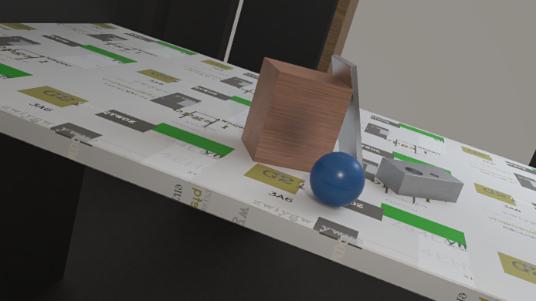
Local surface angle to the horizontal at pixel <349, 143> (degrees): 66
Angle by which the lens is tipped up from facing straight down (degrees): 74
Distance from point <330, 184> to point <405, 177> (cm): 19.4
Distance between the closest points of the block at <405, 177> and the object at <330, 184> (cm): 12.8
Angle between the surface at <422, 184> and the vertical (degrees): 0
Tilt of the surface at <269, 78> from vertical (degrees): 0
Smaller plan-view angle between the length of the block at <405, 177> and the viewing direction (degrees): 64
